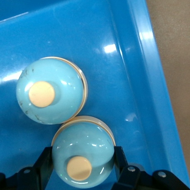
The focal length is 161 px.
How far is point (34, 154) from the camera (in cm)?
17.3
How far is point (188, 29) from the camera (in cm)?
15.5
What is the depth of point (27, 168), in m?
0.114
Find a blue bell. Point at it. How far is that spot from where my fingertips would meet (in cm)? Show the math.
Where the fingertips would meet: pixel (83, 153), depth ≈ 16.4 cm
Blue bell: pixel (81, 154), depth ≈ 12.5 cm
Ahead = object depth − fingertip depth = 12.5 − 16.4 = -3.9 cm
Right of the fingertips ≈ 0.1 cm
Down from the fingertips ≈ -1.3 cm
Distance = √(ahead² + right² + down²) = √((-3.9)² + 0.1² + (-1.3)²) = 4.1 cm
